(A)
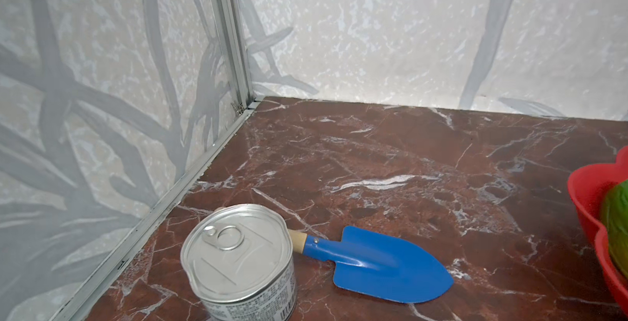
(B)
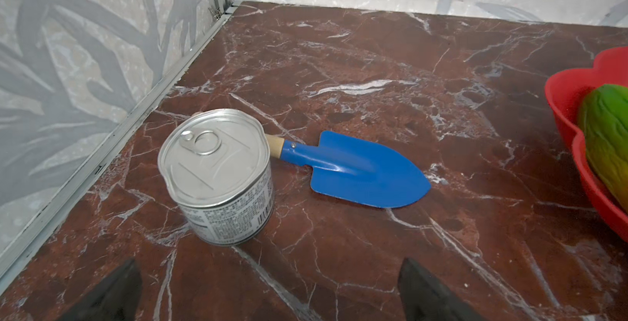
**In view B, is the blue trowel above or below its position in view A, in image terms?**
Above.

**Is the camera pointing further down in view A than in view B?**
No.

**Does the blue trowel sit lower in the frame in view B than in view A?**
No.

